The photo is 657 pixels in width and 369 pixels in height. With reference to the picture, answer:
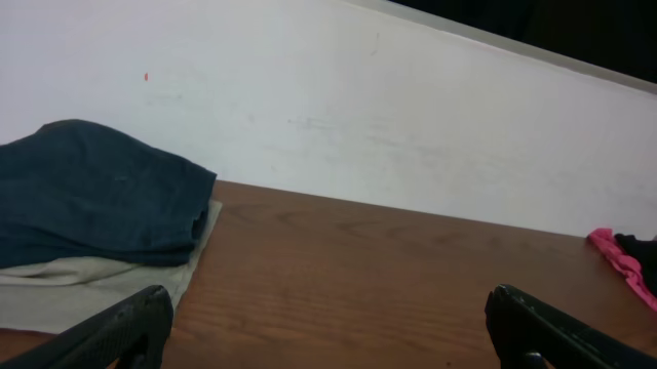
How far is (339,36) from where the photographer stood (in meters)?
0.540

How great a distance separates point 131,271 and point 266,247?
17.6 cm

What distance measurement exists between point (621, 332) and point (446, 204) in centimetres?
34.6

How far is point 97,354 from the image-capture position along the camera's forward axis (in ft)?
0.215

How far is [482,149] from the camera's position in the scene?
66.1cm

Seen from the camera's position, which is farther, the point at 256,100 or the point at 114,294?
the point at 256,100

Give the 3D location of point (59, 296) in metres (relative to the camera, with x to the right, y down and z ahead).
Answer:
(-0.277, 0.114, 0.335)

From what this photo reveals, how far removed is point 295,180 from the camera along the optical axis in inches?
25.81

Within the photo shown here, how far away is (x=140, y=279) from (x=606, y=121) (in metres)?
0.848

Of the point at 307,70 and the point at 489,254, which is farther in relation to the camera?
the point at 489,254

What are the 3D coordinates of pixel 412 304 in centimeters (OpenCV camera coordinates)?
(11.3, 16.7, 46.4)

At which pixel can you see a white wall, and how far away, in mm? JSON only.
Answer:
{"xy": [411, 133], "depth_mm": 631}

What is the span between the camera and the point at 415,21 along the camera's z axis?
21.27 inches

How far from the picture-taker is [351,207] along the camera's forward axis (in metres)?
0.673

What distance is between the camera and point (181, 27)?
20.19 inches

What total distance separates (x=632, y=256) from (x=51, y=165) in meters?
1.068

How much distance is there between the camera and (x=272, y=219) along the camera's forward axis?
0.564 m

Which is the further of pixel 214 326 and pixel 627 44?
pixel 627 44
